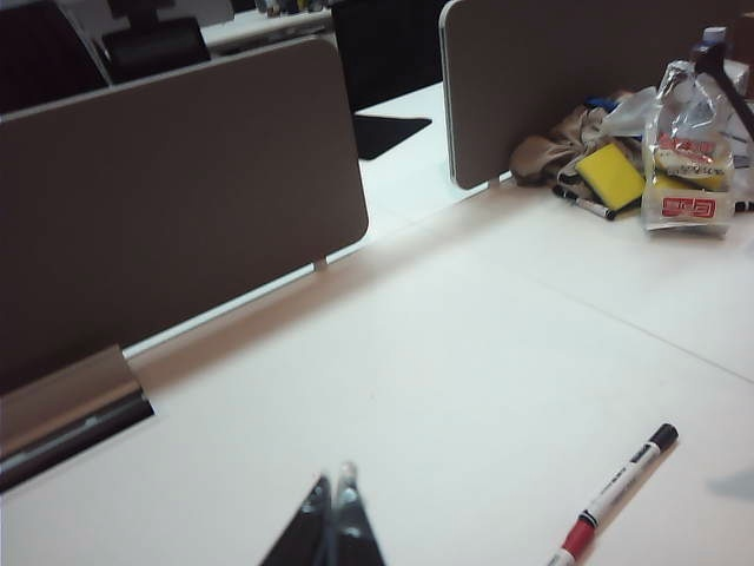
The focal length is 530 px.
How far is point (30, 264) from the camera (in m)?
0.614
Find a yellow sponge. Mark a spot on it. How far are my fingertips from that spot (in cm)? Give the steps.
Where the fingertips would meet: pixel (334, 499), depth ≈ 9.5 cm
Yellow sponge: pixel (610, 176), depth ≈ 89.4 cm
Ahead = object depth - fingertip depth = 89.4 - 9.5 = 79.9 cm
Right of the fingertips ≈ 38.2 cm
Down from the fingertips ≈ -21.8 cm
Total distance = √(ahead² + right² + down²) = √(79.9² + 38.2² + (-21.8)²) = 91.2 cm
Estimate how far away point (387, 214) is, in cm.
102.6
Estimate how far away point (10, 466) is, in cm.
61.2
